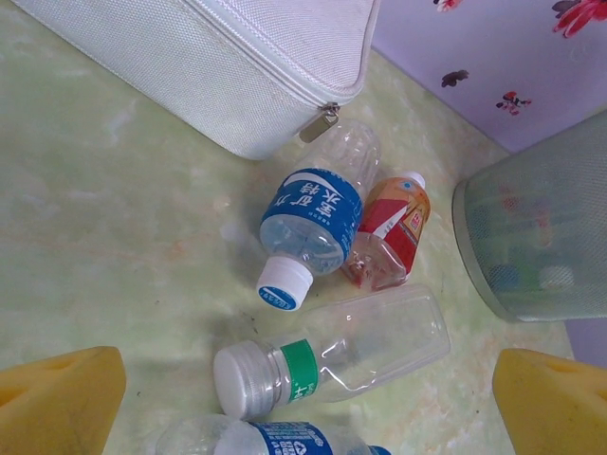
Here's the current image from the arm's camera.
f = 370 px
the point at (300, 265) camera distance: 22.5 centimeters
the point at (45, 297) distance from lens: 17.8 centimeters
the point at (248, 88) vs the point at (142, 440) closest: The point at (142, 440)
